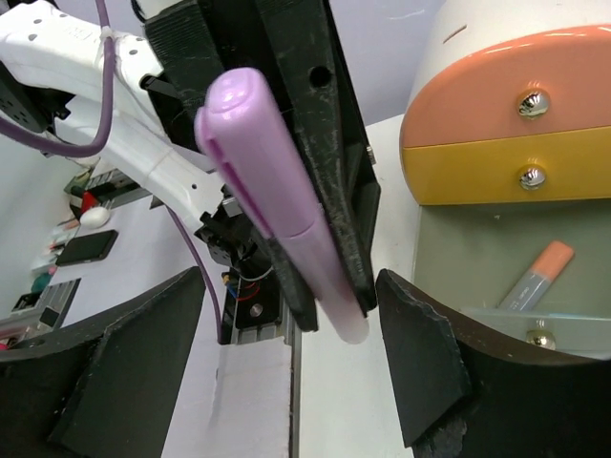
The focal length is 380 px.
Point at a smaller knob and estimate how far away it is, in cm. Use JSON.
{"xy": [533, 105], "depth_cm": 27.4}
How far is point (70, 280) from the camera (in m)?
0.792
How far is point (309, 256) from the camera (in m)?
0.113
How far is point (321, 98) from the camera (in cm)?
12.9
